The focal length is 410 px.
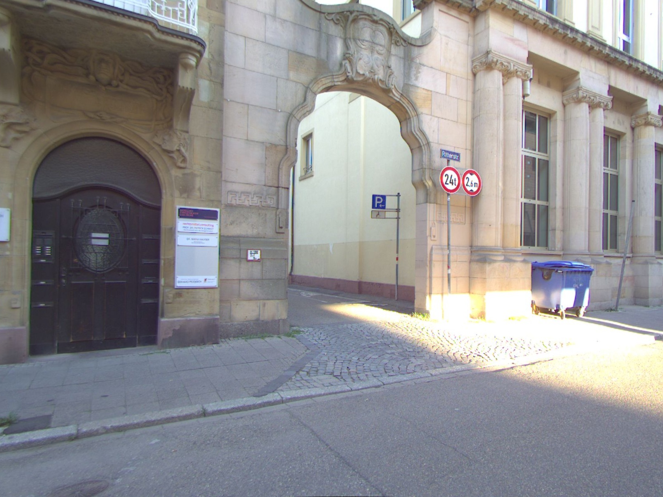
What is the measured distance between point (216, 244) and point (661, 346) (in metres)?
8.07

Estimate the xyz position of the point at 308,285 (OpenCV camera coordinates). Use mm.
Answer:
(-892, 1448, 16542)

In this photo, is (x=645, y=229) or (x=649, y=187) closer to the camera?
(x=645, y=229)

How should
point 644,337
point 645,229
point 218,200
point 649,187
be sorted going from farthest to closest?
point 649,187 > point 645,229 > point 644,337 > point 218,200

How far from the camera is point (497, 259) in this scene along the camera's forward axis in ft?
30.6

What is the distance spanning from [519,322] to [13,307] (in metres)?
8.80

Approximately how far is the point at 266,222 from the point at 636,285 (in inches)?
488

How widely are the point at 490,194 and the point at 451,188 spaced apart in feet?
3.50

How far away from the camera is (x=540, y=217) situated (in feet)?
38.2

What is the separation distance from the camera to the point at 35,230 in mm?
5728

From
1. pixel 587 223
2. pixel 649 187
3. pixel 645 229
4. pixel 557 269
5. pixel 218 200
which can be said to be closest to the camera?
pixel 218 200

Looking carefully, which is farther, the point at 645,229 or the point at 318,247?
the point at 318,247

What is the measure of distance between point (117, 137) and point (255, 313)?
335 centimetres

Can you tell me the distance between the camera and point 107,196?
6105 mm

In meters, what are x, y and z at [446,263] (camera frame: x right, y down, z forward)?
(2.55, 0.32, 8.92)

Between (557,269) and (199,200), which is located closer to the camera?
(199,200)

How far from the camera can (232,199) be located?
23.2ft

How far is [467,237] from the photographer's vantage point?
9671 millimetres

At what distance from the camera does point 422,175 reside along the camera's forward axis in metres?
9.10

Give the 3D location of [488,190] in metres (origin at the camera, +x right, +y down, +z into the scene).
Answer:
(3.66, -1.29, 9.37)

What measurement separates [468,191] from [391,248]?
11.6ft

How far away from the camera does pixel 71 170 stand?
1065 centimetres

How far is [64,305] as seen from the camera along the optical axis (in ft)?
19.3
